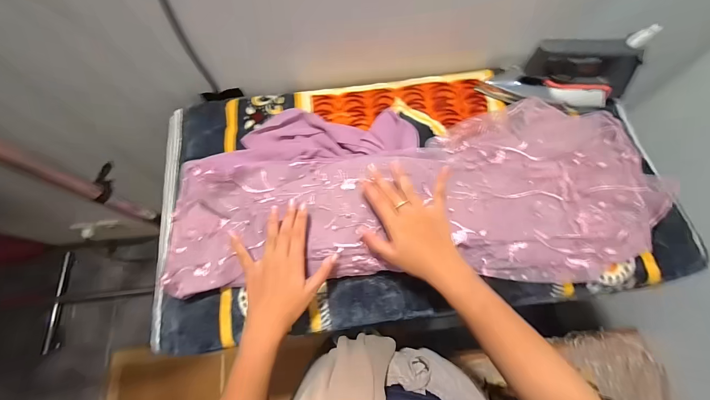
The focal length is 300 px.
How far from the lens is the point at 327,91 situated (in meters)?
0.550

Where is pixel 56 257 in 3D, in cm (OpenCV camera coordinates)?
(-130.0, 25.2, 130.9)

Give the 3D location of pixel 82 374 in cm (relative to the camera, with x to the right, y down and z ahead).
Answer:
(-124.9, 79.7, 137.4)

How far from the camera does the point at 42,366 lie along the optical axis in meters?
1.298

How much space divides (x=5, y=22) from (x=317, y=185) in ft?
1.617

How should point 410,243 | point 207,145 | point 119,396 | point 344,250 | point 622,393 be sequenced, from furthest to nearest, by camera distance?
point 119,396 → point 622,393 → point 207,145 → point 344,250 → point 410,243

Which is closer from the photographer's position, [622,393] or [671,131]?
[671,131]

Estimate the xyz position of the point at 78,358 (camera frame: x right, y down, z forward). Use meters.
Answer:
(-1.263, 0.723, 1.372)

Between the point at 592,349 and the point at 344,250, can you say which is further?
the point at 592,349

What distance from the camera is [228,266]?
409mm

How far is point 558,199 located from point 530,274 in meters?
0.115

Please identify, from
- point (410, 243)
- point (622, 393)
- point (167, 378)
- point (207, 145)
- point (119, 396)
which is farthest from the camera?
point (167, 378)

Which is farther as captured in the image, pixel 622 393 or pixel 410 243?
pixel 622 393

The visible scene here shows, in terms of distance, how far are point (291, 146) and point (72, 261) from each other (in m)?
1.576

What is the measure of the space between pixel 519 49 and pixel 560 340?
0.767 m

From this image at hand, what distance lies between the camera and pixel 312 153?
0.486 metres

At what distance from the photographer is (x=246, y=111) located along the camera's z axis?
1.753 feet

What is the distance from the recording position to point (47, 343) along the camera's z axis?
1301 millimetres

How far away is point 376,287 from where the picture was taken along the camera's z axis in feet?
1.409

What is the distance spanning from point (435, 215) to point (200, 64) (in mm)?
448

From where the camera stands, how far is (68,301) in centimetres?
135.0

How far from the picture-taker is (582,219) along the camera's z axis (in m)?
0.421

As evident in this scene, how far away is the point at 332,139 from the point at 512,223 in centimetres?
30.1
